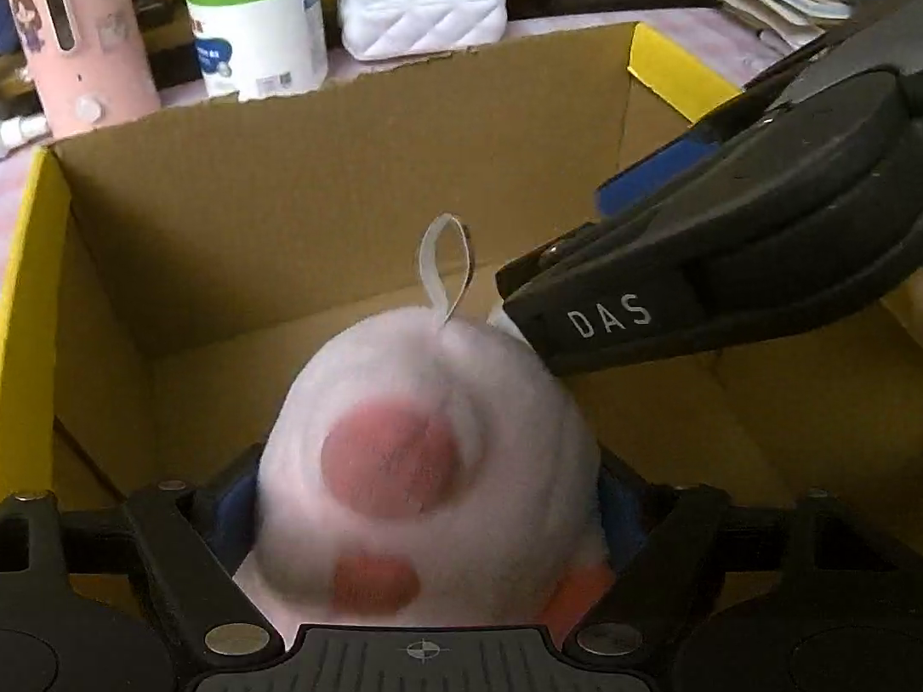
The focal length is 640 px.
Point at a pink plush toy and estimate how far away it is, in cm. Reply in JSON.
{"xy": [430, 471], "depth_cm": 10.0}
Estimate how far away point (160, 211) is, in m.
0.21
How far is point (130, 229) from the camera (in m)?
0.21
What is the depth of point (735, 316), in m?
0.10
